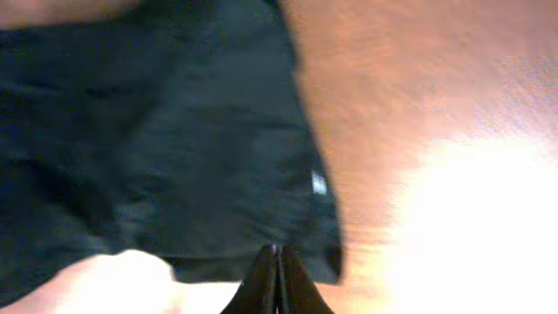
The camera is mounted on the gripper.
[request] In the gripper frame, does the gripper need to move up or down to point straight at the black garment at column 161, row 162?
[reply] down
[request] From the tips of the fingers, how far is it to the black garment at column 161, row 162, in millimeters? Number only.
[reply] 254
